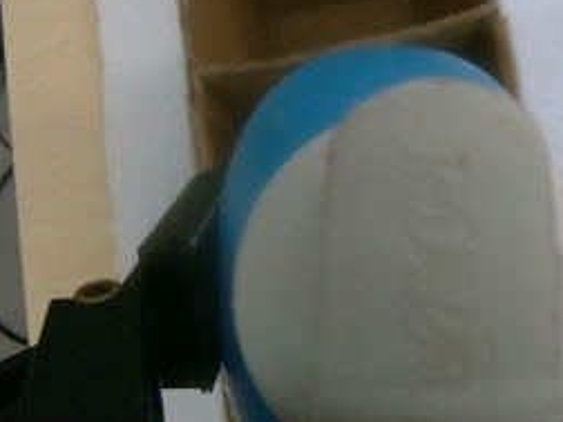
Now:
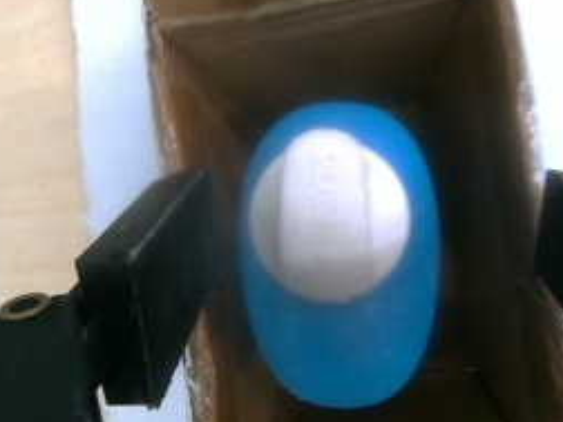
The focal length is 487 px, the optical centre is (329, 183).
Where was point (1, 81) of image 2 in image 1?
[30, 96]
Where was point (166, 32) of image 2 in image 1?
[205, 78]
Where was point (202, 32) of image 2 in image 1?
[234, 77]
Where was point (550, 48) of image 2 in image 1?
[553, 70]
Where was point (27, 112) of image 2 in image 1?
[56, 126]
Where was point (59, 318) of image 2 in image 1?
on the gripper
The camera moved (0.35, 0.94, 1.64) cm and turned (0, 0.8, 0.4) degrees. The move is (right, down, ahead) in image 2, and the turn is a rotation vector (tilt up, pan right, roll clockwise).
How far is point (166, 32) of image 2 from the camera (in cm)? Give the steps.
Same point in image 1: (205, 78)
Lens distortion: small
Without the rotation = (205, 78) rotated by (0, -0.8, -0.4) degrees = (197, 79)
Parallax in y = 79 - 32 = 47 px
Pixels from centre = 79 - 183 = -104 px
Depth = (focal length * move down - pixels from centre * move ahead) / parallax = (487 * 0.94 - (-104) * 1.64) / 47 = (457.78 - (-170.56)) / 47 = 628.34 / 47 = 13.4 cm
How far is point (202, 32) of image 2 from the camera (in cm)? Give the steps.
Same point in image 1: (234, 77)
Lens distortion: small
Without the rotation = (234, 77) rotated by (0, -0.8, -0.4) degrees = (226, 77)
Parallax in y = 77 - 32 = 45 px
Pixels from centre = 77 - 183 = -106 px
Depth = (focal length * move down - pixels from centre * move ahead) / parallax = (487 * 0.94 - (-106) * 1.64) / 45 = (457.78 - (-173.84)) / 45 = 631.62 / 45 = 14.0 cm
